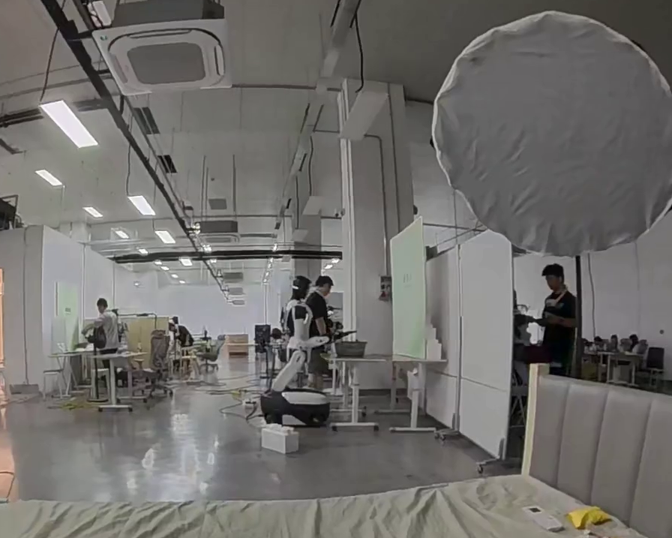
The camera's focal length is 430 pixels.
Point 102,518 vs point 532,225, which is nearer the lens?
point 102,518
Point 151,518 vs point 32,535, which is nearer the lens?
point 32,535
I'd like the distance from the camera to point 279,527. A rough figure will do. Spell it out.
eighty-four centimetres
